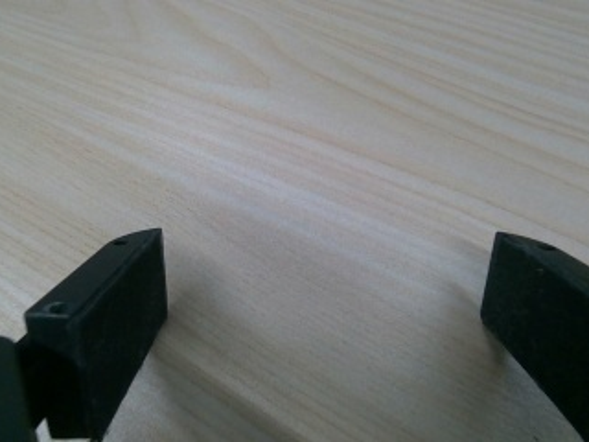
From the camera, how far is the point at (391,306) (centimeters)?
10.3
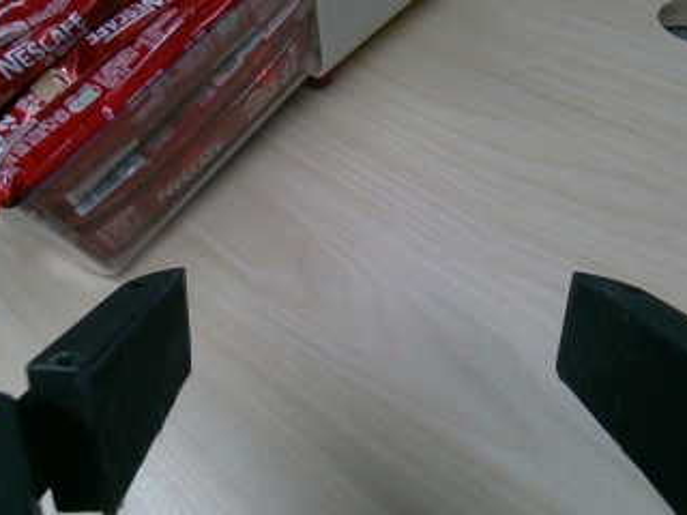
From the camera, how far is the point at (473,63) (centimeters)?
27.3
